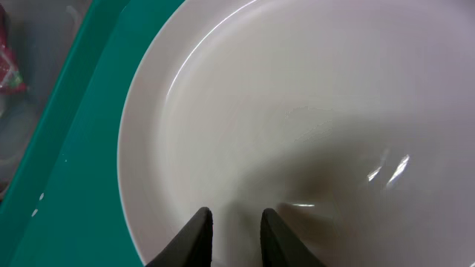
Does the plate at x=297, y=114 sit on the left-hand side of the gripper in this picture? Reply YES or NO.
NO

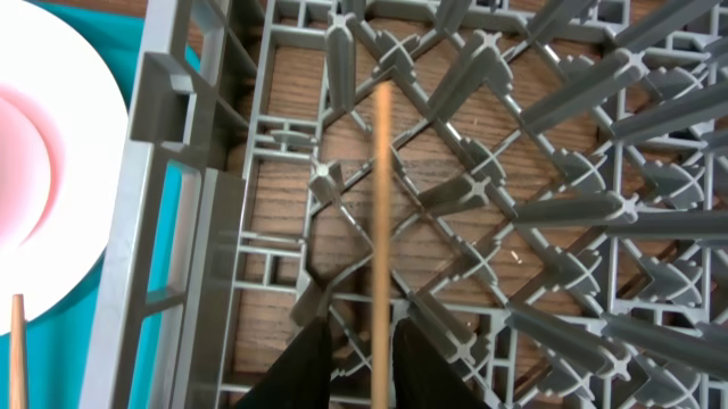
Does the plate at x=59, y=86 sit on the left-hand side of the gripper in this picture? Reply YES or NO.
YES

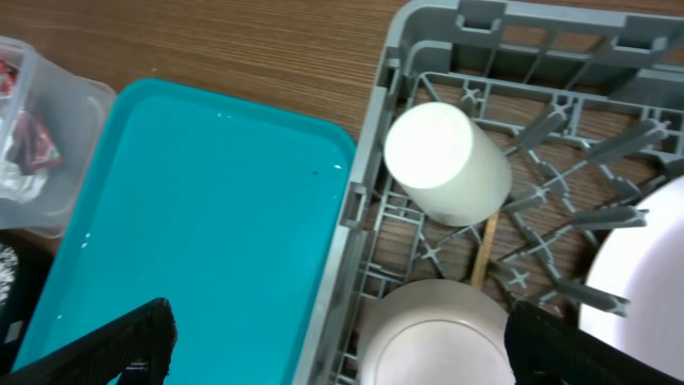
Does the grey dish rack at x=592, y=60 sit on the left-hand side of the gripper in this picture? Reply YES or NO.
NO

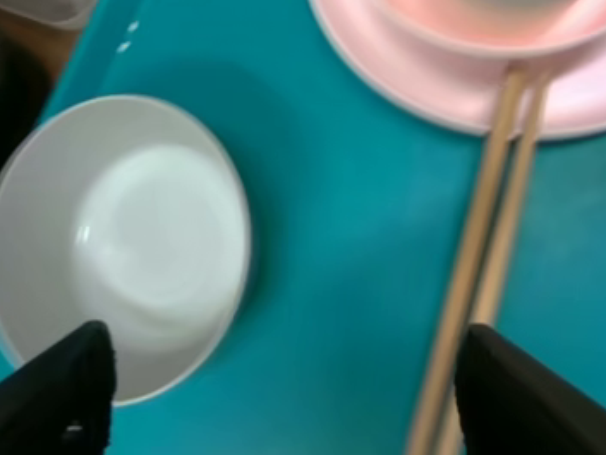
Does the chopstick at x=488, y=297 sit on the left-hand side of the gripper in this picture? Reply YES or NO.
NO

